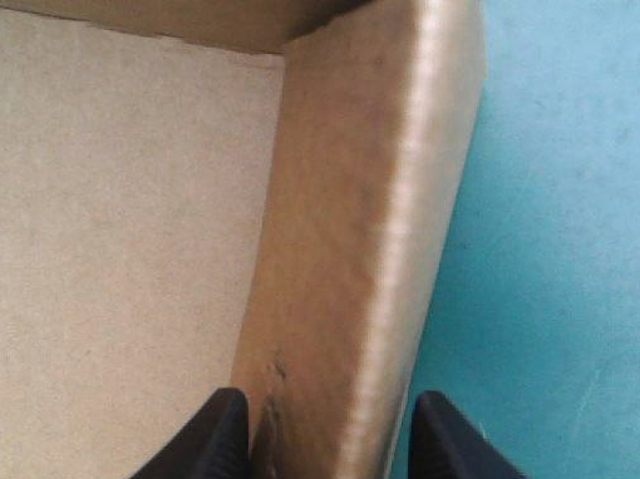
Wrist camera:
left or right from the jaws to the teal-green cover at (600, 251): right
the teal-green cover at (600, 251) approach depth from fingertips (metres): 0.054
